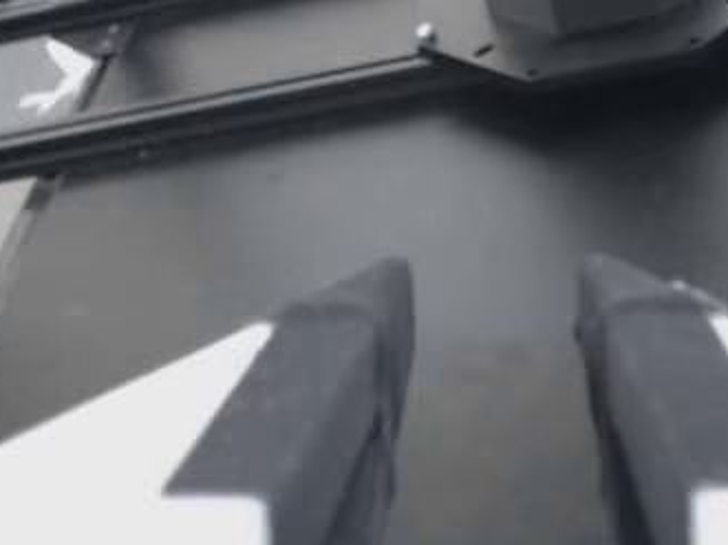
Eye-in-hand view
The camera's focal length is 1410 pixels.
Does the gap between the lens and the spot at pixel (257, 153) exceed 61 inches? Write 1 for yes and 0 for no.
0

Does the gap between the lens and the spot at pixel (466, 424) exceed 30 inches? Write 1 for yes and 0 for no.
0

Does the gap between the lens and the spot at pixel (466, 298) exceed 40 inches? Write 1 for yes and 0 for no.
0

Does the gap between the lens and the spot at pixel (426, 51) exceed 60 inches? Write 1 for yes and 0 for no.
0

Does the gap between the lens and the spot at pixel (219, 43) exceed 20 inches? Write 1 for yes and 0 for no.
1

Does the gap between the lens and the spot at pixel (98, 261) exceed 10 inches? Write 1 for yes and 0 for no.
1

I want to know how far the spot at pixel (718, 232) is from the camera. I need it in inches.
approximately 22.7 inches

